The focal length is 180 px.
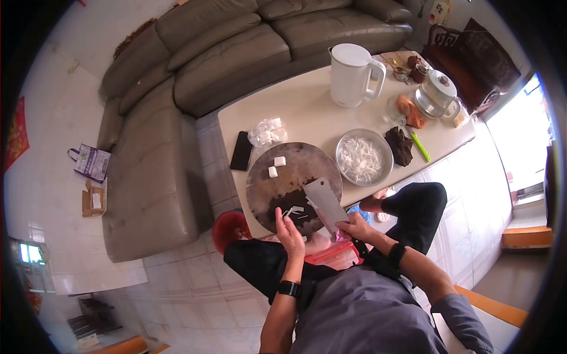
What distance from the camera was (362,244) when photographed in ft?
1.534

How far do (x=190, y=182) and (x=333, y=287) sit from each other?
0.980m

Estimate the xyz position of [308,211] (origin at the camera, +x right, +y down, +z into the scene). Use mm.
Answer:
(82, 77, 557)

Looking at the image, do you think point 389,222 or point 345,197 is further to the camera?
point 389,222

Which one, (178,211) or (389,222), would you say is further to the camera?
(389,222)

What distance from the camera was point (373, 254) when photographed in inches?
17.77

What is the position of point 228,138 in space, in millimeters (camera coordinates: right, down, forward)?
(-221, -200, 713)

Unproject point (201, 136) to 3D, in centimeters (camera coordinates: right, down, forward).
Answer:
(-63.9, -40.3, 130.6)

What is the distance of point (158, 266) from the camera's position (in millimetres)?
1223

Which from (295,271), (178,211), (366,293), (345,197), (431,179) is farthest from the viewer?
(431,179)

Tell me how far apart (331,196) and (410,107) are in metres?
0.505

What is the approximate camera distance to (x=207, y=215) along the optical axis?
3.416 feet

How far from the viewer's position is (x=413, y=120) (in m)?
0.548

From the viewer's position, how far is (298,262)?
17.52 inches

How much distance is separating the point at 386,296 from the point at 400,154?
0.476 meters

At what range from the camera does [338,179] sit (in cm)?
55.8

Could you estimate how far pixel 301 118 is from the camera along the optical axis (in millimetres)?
680

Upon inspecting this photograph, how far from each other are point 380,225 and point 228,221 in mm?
883

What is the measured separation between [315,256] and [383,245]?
57.7cm

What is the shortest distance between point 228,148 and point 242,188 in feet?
0.630

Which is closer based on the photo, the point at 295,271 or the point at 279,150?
the point at 295,271

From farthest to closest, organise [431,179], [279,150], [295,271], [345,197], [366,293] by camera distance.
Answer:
[431,179]
[279,150]
[345,197]
[295,271]
[366,293]

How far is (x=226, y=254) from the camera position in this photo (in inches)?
24.04
